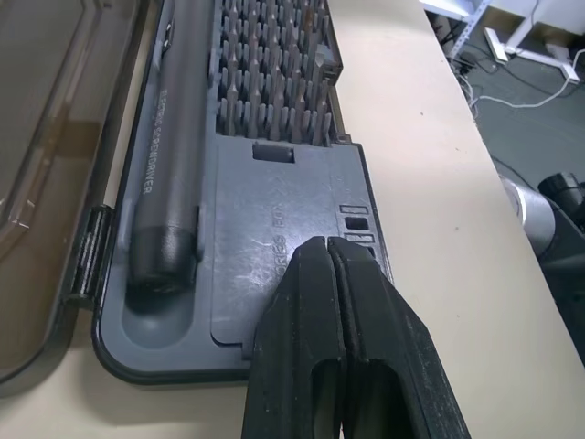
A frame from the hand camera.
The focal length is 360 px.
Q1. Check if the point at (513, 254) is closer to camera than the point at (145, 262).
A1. no

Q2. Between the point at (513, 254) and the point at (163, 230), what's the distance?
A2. about 13.5 cm

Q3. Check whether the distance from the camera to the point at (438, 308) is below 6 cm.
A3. no

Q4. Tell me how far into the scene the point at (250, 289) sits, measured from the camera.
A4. about 9.5 cm

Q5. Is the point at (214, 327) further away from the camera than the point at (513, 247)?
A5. no

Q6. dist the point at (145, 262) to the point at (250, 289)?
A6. about 2.7 cm

